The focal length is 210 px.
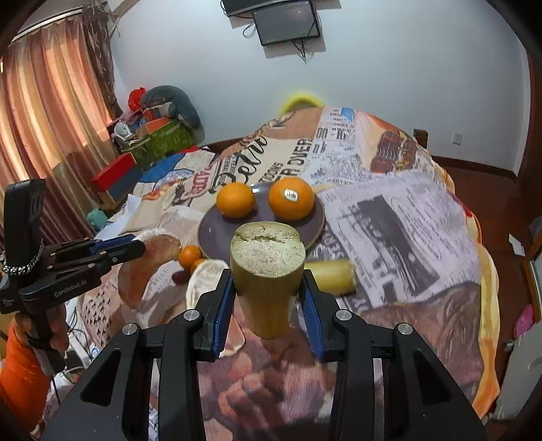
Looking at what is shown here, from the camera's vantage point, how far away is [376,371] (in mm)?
127

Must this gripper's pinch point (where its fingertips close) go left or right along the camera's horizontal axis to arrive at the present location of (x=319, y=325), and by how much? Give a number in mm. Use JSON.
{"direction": "right", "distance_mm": 20}

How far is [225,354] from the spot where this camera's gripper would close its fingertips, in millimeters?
112

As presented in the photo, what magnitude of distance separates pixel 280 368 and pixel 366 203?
0.866 ft

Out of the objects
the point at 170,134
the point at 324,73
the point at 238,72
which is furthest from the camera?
the point at 170,134

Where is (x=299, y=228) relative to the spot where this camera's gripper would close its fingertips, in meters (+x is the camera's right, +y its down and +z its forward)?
(0.048, -0.031, 0.168)

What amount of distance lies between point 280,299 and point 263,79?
5.168ft

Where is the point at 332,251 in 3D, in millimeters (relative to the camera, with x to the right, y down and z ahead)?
(84, 33, 252)

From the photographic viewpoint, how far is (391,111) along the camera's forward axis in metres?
1.117

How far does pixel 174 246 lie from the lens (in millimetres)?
220

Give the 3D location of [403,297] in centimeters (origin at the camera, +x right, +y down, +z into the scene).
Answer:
(16.0, 8.3, 19.1)

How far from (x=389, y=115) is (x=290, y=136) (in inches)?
44.38

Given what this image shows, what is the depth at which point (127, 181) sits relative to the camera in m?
0.998

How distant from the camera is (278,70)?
1167mm

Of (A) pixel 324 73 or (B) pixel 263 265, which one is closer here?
(B) pixel 263 265

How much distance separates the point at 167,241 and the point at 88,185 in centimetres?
182.2

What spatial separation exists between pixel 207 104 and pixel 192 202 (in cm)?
149.1

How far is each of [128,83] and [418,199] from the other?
245.6cm

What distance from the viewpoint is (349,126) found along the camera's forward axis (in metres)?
0.541

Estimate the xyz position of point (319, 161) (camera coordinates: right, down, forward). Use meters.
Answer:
(0.127, -0.148, 0.459)

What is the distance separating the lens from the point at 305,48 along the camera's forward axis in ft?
3.261

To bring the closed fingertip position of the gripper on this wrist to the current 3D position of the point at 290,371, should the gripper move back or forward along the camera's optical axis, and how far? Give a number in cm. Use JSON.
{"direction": "forward", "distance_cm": 2.6}

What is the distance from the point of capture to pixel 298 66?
1.110 meters

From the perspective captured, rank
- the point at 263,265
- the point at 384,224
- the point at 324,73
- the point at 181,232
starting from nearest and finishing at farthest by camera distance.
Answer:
1. the point at 263,265
2. the point at 384,224
3. the point at 181,232
4. the point at 324,73

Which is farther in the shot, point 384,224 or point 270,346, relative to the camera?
point 384,224

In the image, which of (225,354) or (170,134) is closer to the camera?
(225,354)

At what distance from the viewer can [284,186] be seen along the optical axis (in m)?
0.289
